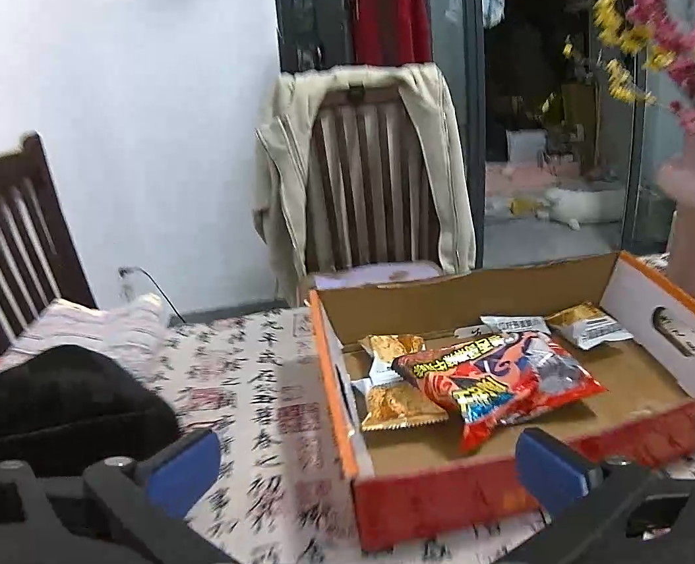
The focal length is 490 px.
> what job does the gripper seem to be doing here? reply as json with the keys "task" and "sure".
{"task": "picking up or placing snack packets in an open box", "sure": false}
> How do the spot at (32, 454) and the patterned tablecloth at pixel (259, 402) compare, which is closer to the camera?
The spot at (32, 454).
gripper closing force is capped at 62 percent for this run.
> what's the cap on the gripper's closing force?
62 percent
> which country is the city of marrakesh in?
marrakesh is in morocco.
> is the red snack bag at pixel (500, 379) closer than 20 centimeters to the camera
No.
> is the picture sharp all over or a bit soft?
it's a bit soft and blurry, especially toward the edges and in the background.
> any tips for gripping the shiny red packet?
pinch it gently so it doesn't burst
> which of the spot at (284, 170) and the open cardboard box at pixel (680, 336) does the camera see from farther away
The spot at (284, 170).
